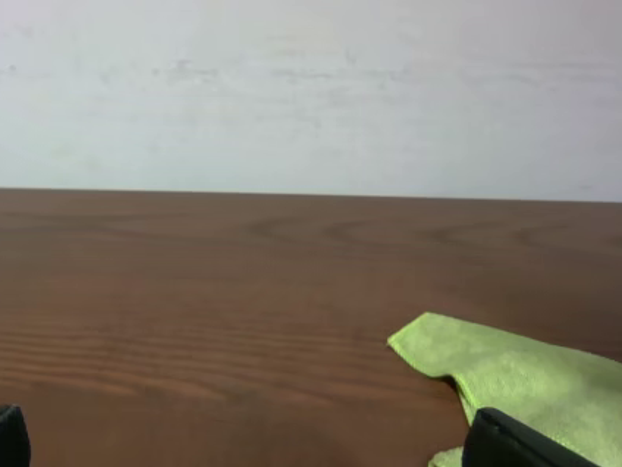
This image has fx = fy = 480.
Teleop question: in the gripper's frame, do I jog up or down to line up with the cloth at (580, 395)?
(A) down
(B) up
A
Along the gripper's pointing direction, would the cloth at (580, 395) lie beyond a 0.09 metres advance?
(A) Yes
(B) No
A
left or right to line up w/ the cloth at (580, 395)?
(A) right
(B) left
A
